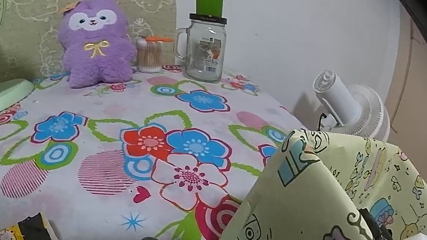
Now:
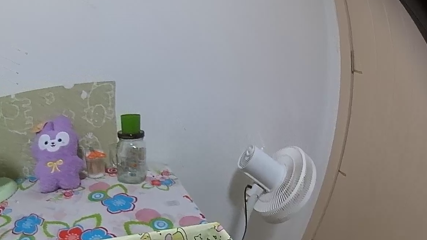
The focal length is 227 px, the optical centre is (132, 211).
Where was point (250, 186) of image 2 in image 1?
[325, 115]
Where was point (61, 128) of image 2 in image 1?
[102, 6]
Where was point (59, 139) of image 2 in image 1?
[102, 17]
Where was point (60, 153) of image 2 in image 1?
[104, 32]
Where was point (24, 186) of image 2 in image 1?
[43, 85]
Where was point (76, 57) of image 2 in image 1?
out of view
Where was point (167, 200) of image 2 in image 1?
[265, 107]
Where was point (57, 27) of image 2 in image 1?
out of view
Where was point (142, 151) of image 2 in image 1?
[223, 42]
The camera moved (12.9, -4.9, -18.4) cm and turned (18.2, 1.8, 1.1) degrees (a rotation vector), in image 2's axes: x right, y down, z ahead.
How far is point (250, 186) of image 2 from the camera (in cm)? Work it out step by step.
In image 1: (325, 115)
Lens distortion: too large to triangulate
Estimated depth: about 69.4 cm
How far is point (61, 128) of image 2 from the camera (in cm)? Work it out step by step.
In image 1: (102, 6)
Lens distortion: too large to triangulate
Estimated depth: about 60.2 cm
